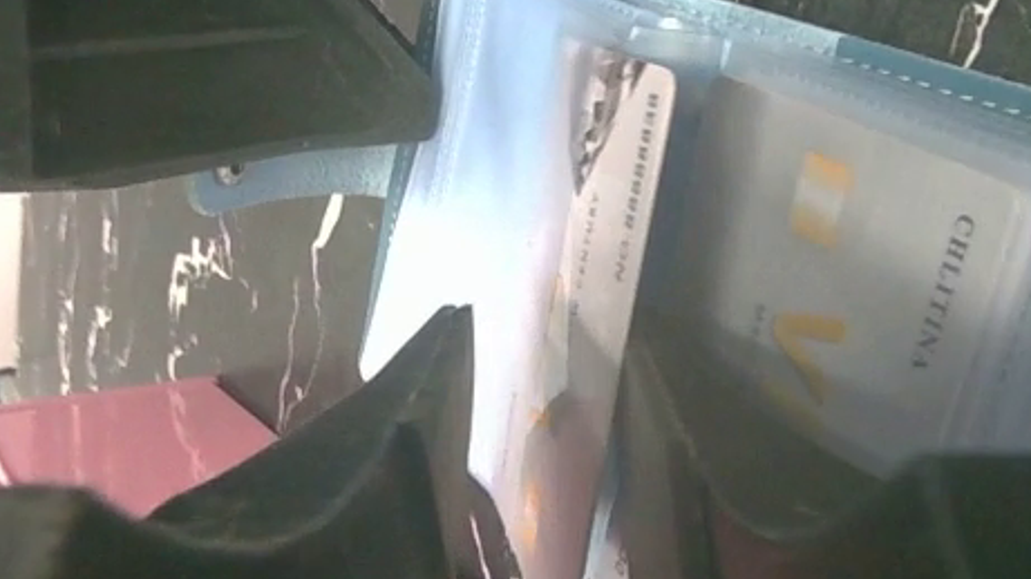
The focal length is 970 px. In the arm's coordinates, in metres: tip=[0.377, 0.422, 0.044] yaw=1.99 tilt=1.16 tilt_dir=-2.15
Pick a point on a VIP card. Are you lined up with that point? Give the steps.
VIP card: at (618, 215)
Spot straight below the gripper: (554, 310)
Error right in the picture ≈ 0.018 m
Error up in the picture ≈ 0.016 m
Picture right, in the arm's axes = (cos(yaw), sin(yaw)) = (cos(1.99), sin(1.99)) = (-0.407, 0.913)
Picture up, in the arm's axes = (-sin(yaw), cos(yaw)) = (-0.913, -0.407)
Move = error right * picture right + error up * picture up = 0.018 * (-0.407, 0.913) + 0.016 * (-0.913, -0.407) = (-0.022, 0.010) m
New position = tip + move = (0.377, 0.422) + (-0.022, 0.010) = (0.355, 0.432) m
Distance to move = sqrt((-0.022)^2 + 0.010^2) = 0.024 m
Lined up (within 0.02 m)? 0.024 >= 0.02, so no
